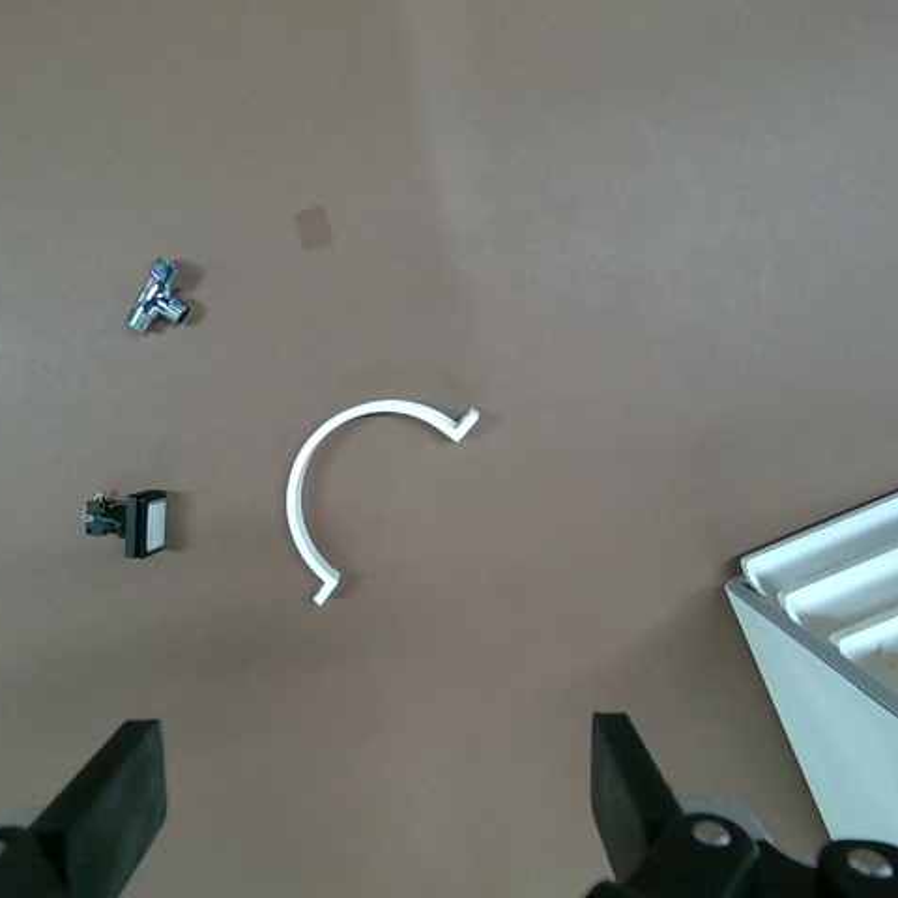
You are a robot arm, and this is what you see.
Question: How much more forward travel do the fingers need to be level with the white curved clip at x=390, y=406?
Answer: 41.5 centimeters

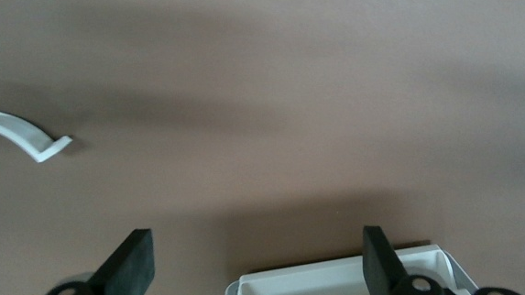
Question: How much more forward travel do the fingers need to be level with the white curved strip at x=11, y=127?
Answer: 17.2 centimeters

